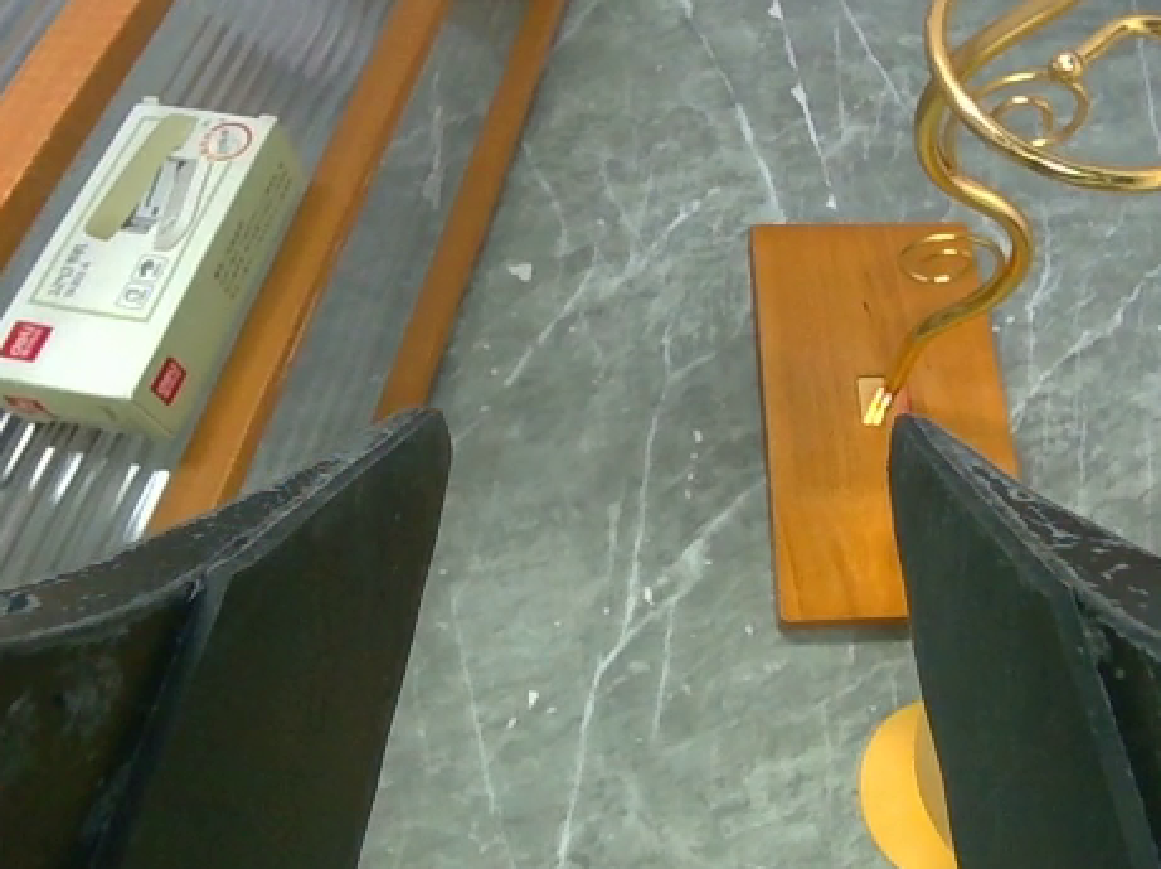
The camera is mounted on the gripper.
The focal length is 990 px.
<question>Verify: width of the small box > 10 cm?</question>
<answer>No.</answer>
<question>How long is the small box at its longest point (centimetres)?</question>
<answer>That's around 11.7 cm.</answer>
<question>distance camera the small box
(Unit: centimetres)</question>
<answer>30.0 cm.</answer>
